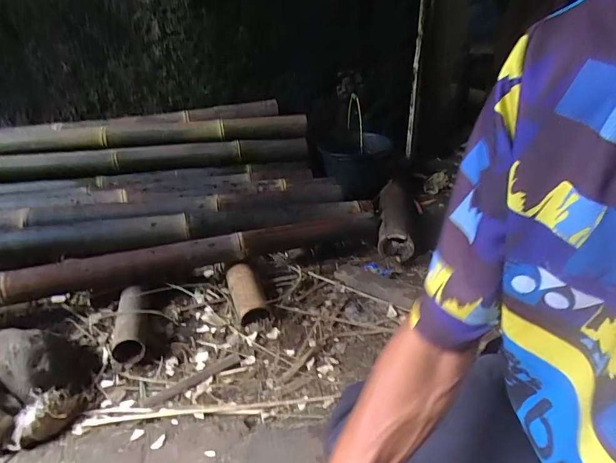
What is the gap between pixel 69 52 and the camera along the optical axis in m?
1.233

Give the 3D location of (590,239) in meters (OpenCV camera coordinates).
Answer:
(0.152, 0.005, 0.207)

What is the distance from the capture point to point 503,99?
0.734ft

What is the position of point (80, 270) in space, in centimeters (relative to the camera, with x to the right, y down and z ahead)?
(-49.6, 8.5, 83.8)

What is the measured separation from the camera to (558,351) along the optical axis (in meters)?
0.258

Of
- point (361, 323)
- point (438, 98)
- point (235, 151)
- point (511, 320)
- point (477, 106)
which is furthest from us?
point (477, 106)

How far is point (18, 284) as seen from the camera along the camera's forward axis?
0.796 m

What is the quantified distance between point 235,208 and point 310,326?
41.5 centimetres

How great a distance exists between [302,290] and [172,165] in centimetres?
65.2

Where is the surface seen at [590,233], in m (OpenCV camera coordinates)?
(0.151, 0.001, 0.206)

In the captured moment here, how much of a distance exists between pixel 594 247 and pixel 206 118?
1.333 m

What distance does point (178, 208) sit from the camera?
107.2 cm

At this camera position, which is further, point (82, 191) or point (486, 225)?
point (82, 191)

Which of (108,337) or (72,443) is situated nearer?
(72,443)

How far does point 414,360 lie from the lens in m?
0.321

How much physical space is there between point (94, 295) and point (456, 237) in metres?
0.853

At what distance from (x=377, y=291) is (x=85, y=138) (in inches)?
40.47

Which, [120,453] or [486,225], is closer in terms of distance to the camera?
[486,225]

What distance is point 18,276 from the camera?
2.628 feet

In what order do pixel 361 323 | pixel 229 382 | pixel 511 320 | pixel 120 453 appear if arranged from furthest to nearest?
pixel 361 323
pixel 229 382
pixel 120 453
pixel 511 320

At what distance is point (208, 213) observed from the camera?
107.4 cm

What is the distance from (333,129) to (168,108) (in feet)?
2.025

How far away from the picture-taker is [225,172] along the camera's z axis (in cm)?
130.4
